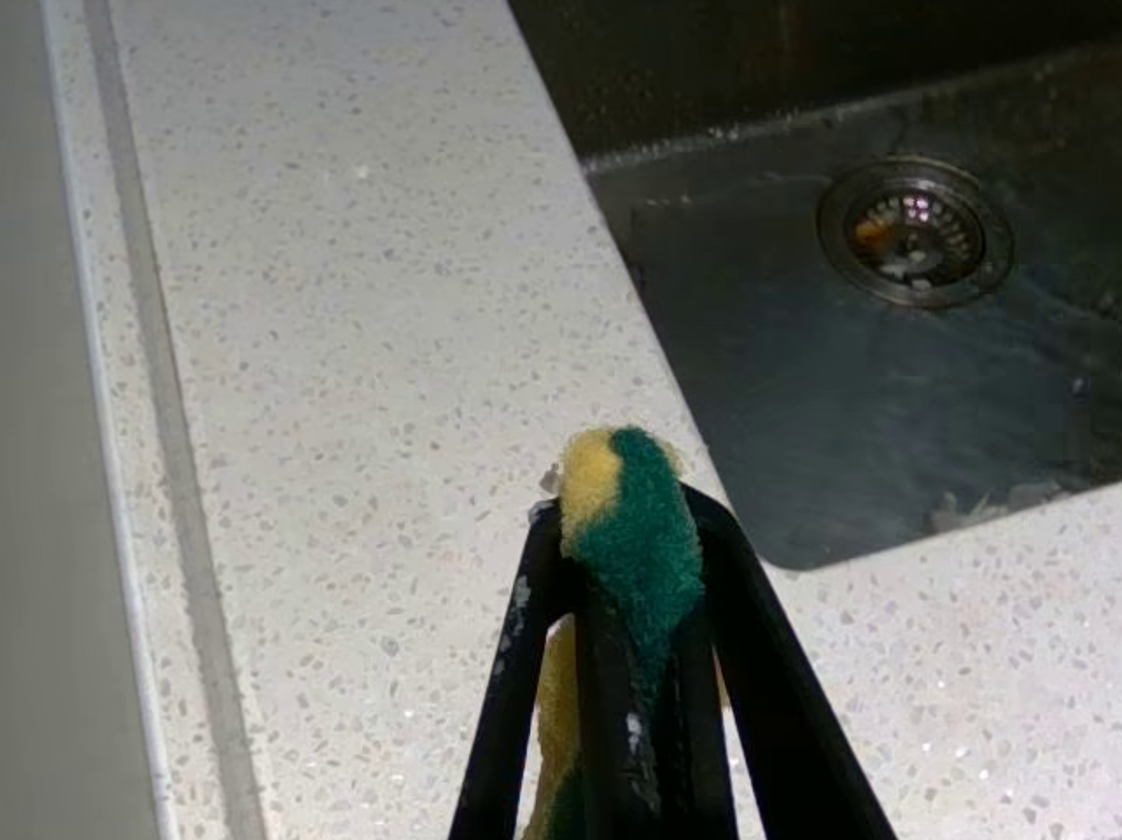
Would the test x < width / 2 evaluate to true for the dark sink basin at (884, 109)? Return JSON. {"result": "no"}
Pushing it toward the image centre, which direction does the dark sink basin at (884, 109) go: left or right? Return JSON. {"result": "left"}
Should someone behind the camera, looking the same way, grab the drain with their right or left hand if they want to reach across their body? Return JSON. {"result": "left"}
